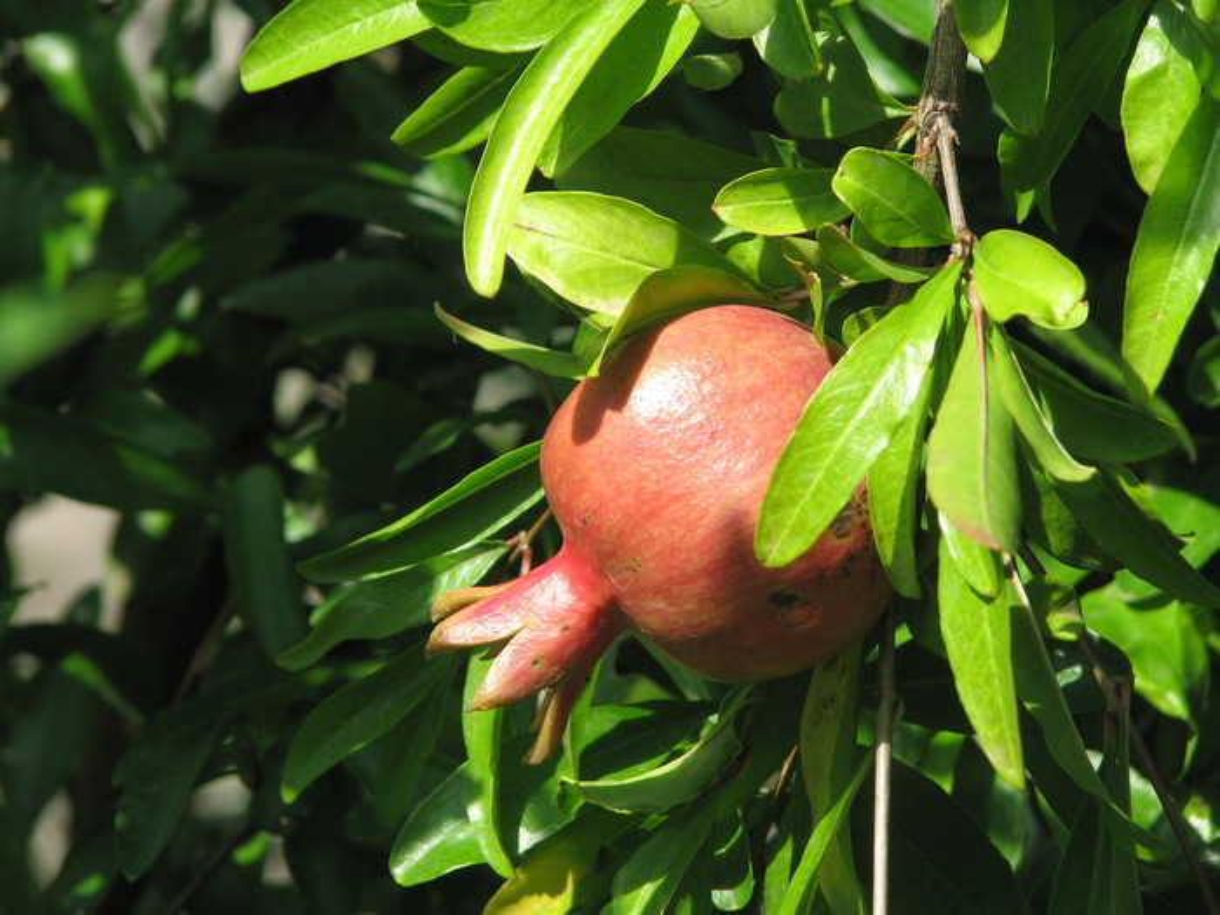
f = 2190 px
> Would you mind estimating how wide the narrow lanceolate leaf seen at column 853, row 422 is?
0.016 m
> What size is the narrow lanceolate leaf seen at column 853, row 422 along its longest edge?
0.067 m
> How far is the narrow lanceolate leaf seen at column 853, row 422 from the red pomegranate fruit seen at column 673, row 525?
0.041 m
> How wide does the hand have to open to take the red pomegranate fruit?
0.072 m
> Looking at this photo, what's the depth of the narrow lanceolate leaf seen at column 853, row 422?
0.413 m
